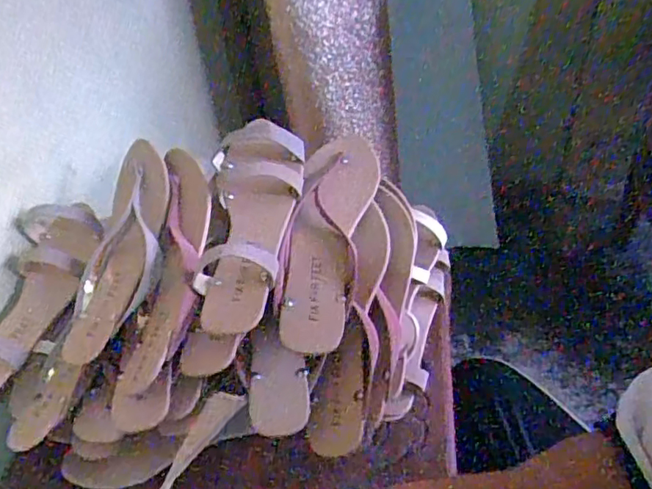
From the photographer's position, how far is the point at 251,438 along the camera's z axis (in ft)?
1.511

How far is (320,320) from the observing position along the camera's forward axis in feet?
1.583

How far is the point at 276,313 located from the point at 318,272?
0.053 meters

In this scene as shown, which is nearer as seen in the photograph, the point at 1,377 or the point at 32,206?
the point at 1,377

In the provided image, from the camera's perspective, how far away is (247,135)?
54.6 centimetres

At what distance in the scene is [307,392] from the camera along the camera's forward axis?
1.573 ft

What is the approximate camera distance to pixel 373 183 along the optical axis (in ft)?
1.783

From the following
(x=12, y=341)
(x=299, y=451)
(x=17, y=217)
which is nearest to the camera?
(x=299, y=451)

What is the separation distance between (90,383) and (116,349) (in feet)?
0.117

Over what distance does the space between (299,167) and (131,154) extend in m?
0.170

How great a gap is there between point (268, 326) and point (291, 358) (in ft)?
0.117

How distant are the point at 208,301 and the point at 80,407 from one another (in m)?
0.148

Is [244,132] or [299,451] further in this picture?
[244,132]

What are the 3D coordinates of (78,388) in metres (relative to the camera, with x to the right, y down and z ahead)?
(-0.215, 0.125, 0.481)

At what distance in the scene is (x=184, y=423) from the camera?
0.464 meters

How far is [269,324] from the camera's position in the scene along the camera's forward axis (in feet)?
1.562

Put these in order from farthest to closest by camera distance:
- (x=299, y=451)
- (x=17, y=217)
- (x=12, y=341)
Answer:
(x=17, y=217), (x=12, y=341), (x=299, y=451)

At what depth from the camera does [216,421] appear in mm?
466

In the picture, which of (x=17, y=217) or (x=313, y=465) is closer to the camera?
(x=313, y=465)

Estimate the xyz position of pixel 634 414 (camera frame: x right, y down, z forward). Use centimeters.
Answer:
(21.6, 11.9, 38.9)

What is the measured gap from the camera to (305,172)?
1.747ft

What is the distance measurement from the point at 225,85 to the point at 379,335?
284 mm

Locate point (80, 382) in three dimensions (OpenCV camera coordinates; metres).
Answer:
(-0.213, 0.120, 0.481)
